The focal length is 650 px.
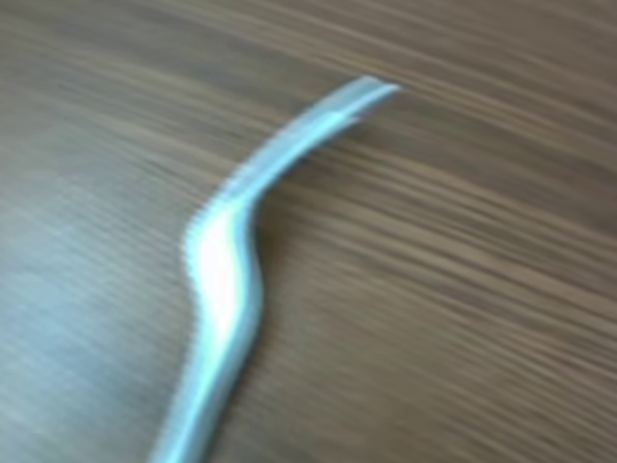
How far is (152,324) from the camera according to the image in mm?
138

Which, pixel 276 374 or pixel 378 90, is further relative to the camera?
pixel 378 90

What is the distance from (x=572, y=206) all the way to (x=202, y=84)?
0.294ft

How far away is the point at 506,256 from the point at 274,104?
63 mm

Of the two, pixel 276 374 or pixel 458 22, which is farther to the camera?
pixel 458 22

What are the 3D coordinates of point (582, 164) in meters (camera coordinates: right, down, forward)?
(0.061, -0.015, 0.163)

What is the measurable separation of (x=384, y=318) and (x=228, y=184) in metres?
0.046

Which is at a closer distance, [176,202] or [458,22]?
[176,202]

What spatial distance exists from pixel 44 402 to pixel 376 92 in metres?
0.106

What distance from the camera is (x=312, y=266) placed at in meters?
0.147

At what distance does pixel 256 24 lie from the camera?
168 mm

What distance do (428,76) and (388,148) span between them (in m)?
0.022

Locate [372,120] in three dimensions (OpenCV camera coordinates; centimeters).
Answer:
(1.4, -2.6, 16.2)

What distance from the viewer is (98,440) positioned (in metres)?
0.128

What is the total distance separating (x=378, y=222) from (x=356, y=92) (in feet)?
0.110

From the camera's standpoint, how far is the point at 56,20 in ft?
0.537

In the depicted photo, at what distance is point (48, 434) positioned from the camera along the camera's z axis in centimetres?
12.7

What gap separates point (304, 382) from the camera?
5.43 inches

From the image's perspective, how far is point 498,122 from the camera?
0.540 feet

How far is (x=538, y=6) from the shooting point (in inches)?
6.99

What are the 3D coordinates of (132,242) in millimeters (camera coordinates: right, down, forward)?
(-40, 2, 145)
